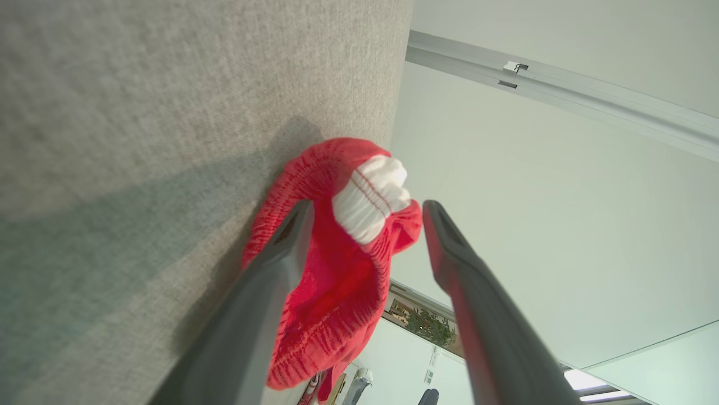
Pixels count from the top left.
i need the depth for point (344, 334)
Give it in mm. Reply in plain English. Roughly 127 millimetres.
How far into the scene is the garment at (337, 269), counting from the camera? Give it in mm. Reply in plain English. 139 millimetres or so.
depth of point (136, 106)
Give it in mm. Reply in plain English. It's about 61 millimetres away.
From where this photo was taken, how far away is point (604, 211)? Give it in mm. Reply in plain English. Depth: 620 millimetres.
